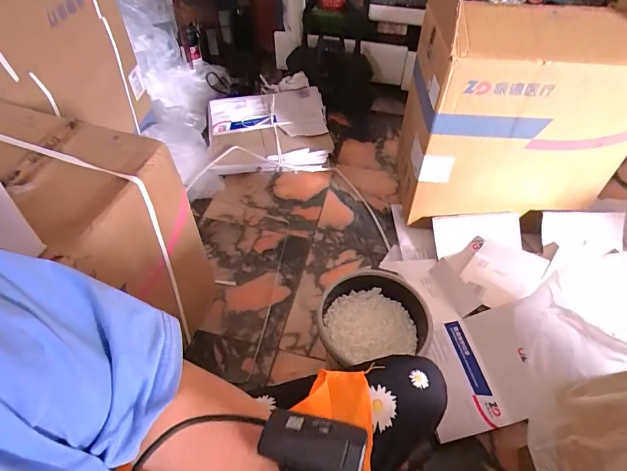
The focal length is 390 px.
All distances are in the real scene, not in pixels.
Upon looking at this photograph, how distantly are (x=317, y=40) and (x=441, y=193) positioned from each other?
80.2 centimetres

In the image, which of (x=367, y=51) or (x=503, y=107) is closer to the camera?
(x=503, y=107)

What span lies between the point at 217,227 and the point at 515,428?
986 millimetres

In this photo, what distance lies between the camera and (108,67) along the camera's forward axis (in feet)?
3.408

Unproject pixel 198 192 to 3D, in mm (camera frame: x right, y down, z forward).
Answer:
(-386, -144, 1301)

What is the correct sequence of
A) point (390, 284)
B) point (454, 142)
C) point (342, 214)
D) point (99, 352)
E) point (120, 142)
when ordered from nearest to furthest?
1. point (99, 352)
2. point (120, 142)
3. point (390, 284)
4. point (454, 142)
5. point (342, 214)

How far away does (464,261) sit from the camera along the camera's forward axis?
112.1 centimetres

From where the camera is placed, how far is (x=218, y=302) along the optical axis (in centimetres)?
111.1

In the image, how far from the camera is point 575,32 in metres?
0.926

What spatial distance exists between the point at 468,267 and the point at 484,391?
0.330 metres

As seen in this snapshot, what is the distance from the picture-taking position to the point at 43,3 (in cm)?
83.9

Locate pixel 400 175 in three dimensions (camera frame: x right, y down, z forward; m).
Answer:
(0.308, -0.211, 1.373)

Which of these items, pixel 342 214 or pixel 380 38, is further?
pixel 380 38

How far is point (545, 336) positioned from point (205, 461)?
528 millimetres

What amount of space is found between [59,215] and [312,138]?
92.4 cm

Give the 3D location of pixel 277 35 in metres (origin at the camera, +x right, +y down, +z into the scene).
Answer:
(-0.149, -0.831, 1.615)

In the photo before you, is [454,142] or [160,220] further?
[454,142]

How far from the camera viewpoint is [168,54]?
1477mm

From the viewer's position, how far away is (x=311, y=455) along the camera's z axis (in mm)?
253

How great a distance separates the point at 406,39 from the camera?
150.3 centimetres

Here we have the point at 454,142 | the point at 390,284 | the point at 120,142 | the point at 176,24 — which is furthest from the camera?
the point at 176,24

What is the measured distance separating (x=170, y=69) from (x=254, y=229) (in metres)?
0.760

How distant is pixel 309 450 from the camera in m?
0.254
